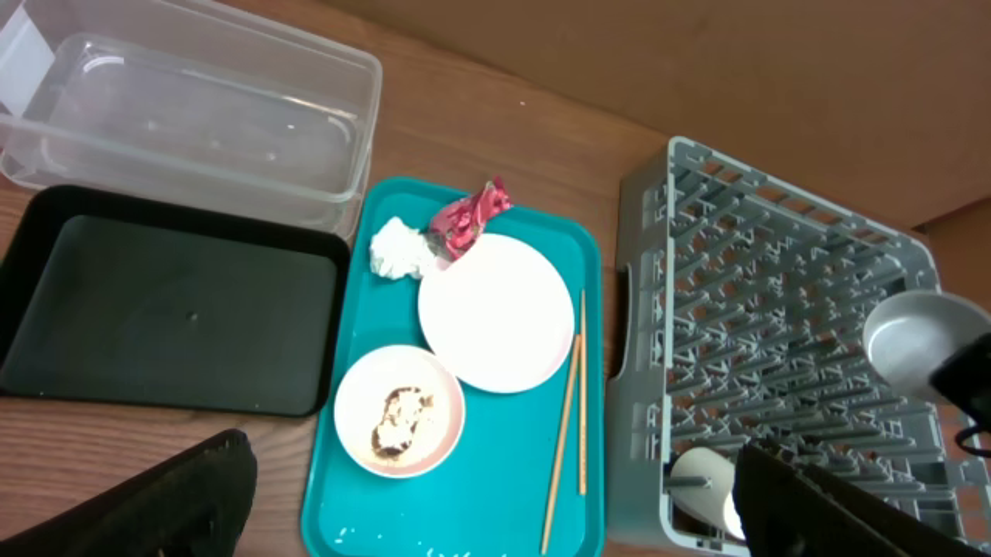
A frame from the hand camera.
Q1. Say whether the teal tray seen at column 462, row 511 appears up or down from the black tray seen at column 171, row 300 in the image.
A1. down

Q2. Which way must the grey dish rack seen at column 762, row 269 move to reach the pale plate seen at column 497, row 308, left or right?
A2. left

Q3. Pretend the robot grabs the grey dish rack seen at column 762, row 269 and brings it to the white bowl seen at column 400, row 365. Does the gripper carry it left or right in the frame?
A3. left

